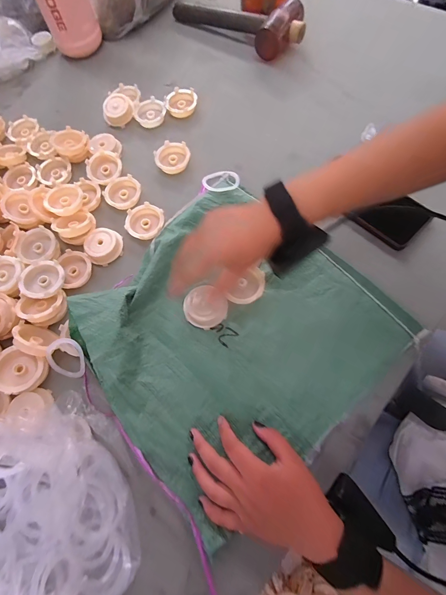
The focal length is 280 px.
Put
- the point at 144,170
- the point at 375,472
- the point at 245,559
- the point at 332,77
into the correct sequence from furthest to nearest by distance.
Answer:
the point at 332,77
the point at 144,170
the point at 375,472
the point at 245,559

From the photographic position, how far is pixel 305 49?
1.761 feet

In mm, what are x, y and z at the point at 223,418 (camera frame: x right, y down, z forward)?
(-1, 141, 328)

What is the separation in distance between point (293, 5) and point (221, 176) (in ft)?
1.224

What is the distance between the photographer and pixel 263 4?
0.549 meters

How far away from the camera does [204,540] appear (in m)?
0.285

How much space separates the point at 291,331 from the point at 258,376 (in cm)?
7.0

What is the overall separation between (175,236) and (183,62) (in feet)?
1.397

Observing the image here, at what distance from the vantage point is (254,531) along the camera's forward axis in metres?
0.281

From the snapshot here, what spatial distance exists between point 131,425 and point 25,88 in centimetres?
69.7

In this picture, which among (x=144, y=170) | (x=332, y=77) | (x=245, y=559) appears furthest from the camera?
(x=332, y=77)

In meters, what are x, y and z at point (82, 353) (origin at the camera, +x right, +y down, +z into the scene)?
(-0.175, 0.069, 0.336)

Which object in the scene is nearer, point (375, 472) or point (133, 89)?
point (375, 472)

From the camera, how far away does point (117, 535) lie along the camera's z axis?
29.2cm

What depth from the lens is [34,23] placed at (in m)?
0.583

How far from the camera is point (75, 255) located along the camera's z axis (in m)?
0.402

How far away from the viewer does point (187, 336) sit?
0.367m

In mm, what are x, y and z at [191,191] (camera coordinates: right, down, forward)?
(-53, -173, 458)

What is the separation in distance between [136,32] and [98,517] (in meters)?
0.876

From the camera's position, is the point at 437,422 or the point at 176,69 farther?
the point at 176,69

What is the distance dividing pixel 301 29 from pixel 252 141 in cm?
24.4

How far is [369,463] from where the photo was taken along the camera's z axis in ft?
1.372

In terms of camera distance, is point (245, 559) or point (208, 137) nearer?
point (245, 559)
